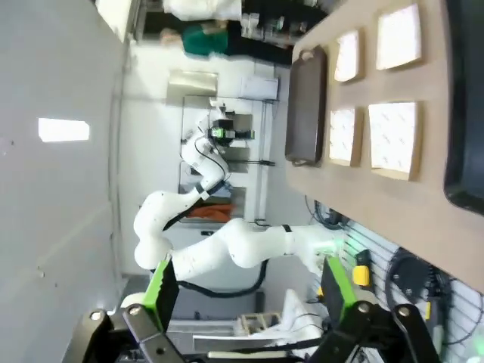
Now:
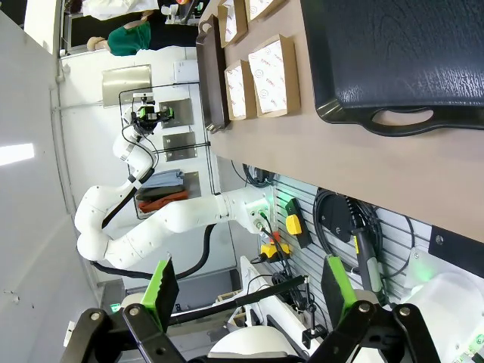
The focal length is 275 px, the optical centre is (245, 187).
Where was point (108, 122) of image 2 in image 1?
[167, 122]
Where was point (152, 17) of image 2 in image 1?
[230, 27]
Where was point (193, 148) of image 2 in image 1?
[246, 164]
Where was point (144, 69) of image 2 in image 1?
[212, 77]
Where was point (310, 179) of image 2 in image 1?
[411, 247]
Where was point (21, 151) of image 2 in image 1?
[77, 132]
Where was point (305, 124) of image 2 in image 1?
[419, 194]
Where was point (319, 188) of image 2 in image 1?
[400, 248]
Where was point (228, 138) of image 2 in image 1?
[312, 174]
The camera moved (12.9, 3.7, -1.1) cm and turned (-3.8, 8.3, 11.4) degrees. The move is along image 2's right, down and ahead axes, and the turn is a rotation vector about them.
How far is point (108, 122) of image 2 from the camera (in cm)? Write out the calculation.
In image 1: (167, 122)
Lens distortion: too large to triangulate
Depth by eye ≈ 395.8 cm
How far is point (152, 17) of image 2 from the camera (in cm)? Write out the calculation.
In image 1: (230, 27)
Lens distortion: too large to triangulate
Depth by eye ≈ 250.2 cm
